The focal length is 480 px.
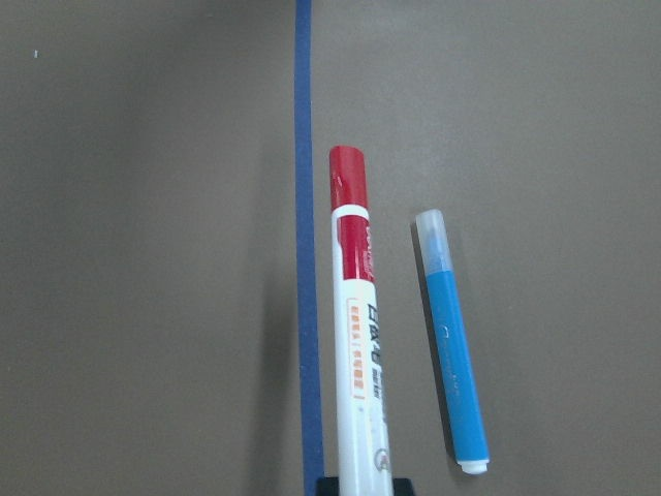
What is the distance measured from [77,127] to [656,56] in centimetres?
39.0

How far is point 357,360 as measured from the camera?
0.493 ft

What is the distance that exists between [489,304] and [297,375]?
0.112 meters

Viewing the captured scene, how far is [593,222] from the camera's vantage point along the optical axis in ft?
0.950

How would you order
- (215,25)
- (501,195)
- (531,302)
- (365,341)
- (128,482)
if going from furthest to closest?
(215,25)
(501,195)
(531,302)
(128,482)
(365,341)

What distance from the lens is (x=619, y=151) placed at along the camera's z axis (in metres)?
0.309

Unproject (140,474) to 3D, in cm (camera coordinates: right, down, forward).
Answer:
(-8.8, 10.4, 22.1)

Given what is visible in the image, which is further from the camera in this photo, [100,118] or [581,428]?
[100,118]

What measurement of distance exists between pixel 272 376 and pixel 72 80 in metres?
0.213

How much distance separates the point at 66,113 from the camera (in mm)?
280

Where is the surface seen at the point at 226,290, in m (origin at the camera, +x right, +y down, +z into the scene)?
(-0.055, 0.022, 0.254)

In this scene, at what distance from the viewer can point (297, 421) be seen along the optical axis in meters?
0.236

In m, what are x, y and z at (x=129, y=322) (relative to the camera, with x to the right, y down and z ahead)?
(-0.102, 0.037, 0.244)

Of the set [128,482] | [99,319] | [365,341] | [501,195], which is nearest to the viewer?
[365,341]

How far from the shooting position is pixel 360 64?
31.1 centimetres

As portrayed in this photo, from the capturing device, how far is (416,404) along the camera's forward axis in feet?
0.802

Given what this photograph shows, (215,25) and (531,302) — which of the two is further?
(215,25)

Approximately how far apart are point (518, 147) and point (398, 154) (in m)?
0.079

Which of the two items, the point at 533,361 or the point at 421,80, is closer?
the point at 533,361

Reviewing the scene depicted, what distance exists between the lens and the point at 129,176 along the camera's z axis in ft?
0.887

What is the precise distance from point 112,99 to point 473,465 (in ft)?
0.923

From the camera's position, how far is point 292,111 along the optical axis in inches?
11.59

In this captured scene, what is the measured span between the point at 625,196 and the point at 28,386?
35.0cm
